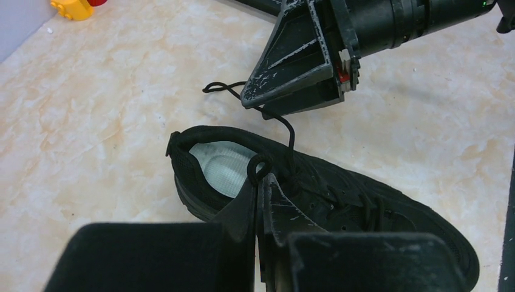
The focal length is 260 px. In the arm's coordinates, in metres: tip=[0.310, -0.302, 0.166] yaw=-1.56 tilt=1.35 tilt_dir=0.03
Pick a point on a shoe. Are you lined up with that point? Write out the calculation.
Shoe: at (349, 203)
Spot straight below the gripper: (276, 227)
Gap right in the image ≈ 0.062 m
Gap up in the image ≈ 0.002 m
Image right, in the arm's axes = (cos(yaw), sin(yaw)) = (cos(-1.56), sin(-1.56)) = (0.011, -1.000)
Image up, in the arm's axes = (-sin(yaw), cos(yaw)) = (1.000, 0.011)
Move = gap right × image right + gap up × image up = 0.062 × (0.011, -1.000) + 0.002 × (1.000, 0.011) = (0.003, -0.062) m
New position = tip + move = (0.310, -0.302) + (0.003, -0.062) = (0.313, -0.364) m
Length of the move = √(0.003² + (-0.062)²) = 0.062 m
Lined up (within 0.02 m)? 0.062 ≥ 0.02, so no
